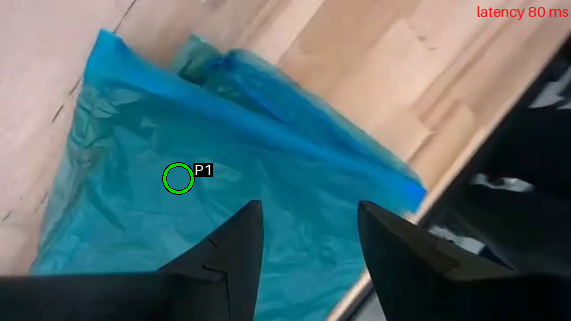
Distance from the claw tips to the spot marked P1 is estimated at 0.11 metres.
